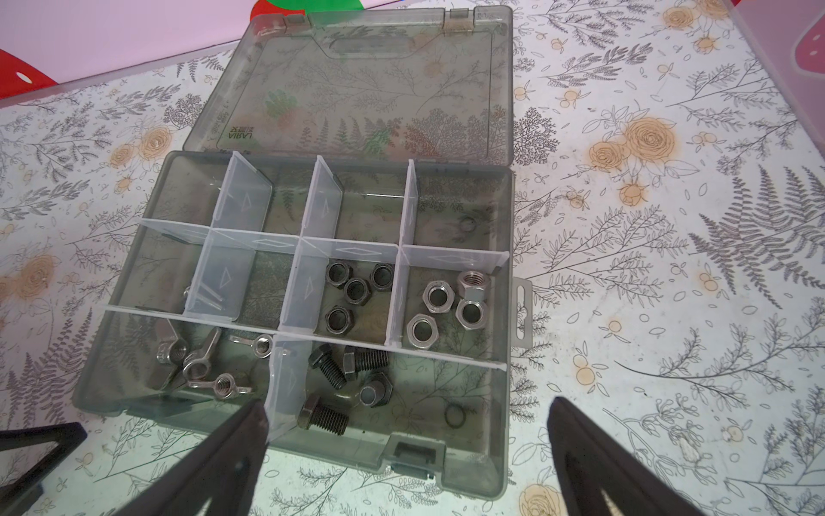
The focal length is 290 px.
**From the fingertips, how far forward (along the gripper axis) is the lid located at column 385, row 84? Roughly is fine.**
0.29 meters

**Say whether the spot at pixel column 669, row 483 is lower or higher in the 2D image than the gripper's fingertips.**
lower

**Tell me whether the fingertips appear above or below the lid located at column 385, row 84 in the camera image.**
below

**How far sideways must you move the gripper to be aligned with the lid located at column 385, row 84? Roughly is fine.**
left 0.03 meters

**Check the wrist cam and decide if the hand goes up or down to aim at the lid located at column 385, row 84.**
up

